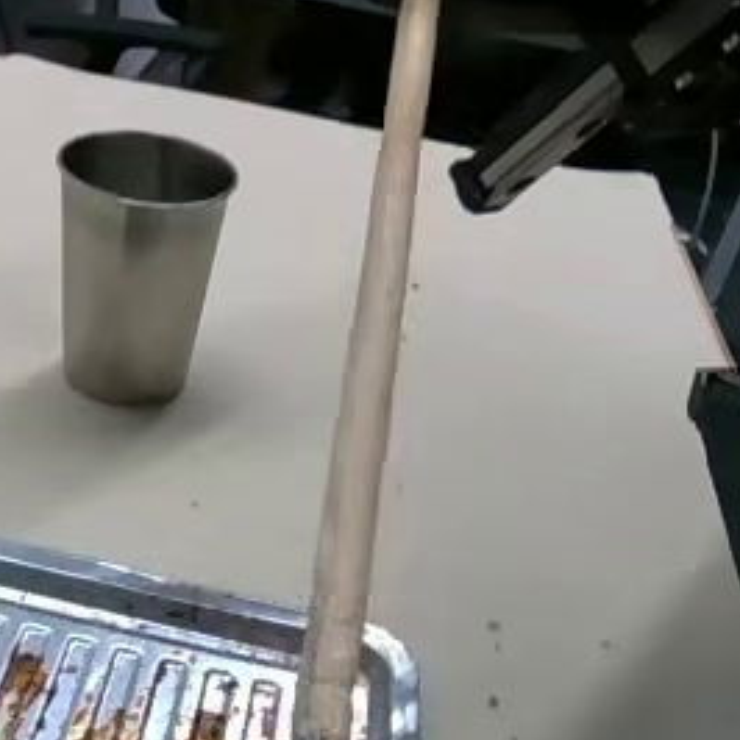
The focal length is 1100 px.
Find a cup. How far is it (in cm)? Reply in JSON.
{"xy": [148, 307], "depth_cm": 39.3}
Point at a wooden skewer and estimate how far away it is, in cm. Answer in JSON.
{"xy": [365, 413], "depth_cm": 11.7}
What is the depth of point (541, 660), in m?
0.315
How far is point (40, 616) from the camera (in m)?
0.299
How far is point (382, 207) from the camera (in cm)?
12.8
